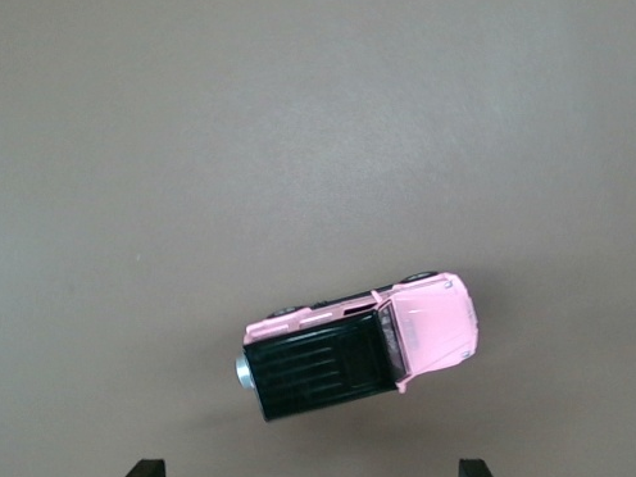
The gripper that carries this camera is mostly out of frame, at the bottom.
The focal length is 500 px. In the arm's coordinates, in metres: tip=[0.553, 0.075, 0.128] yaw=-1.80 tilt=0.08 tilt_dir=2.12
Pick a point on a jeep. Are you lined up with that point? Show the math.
Jeep: at (363, 345)
Going straight down, the gripper lands at: (334, 380)
Offset right in the image ≈ 0.015 m
Offset up in the image ≈ 0.017 m
Image right, in the arm's axes = (cos(yaw), sin(yaw)) = (cos(-1.80), sin(-1.80)) = (-0.227, -0.974)
Image up, in the arm's axes = (-sin(yaw), cos(yaw)) = (0.974, -0.227)
Move = offset right · image right + offset up · image up = 0.015 · (-0.227, -0.974) + 0.017 · (0.974, -0.227) = (0.013, -0.018) m
New position = tip + move = (0.553, 0.075) + (0.013, -0.018) = (0.566, 0.057) m
Length of the move = √(0.013² + (-0.018)²) = 0.022 m
Lined up (within 0.02 m)? 0.022 ≥ 0.02, so no
